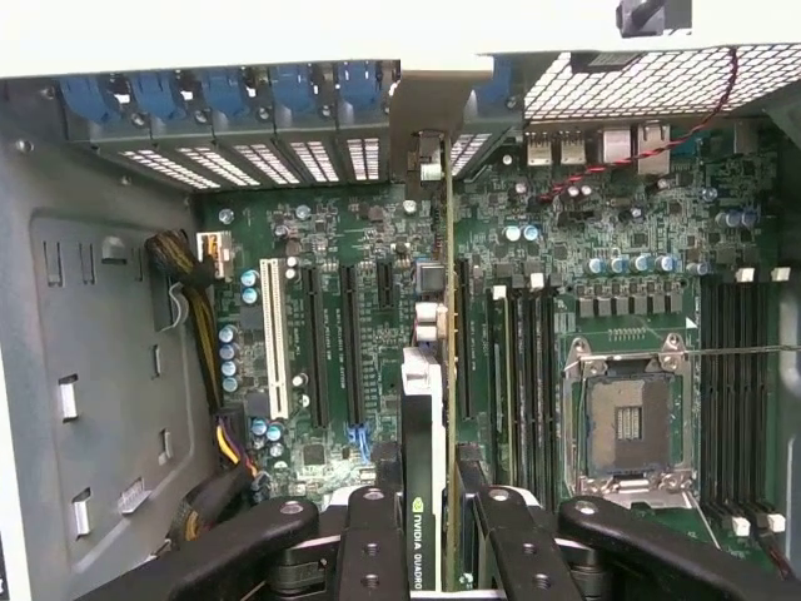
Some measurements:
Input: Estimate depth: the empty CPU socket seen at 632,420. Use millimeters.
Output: ~286 mm
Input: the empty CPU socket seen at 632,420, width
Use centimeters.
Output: ~4.9 cm
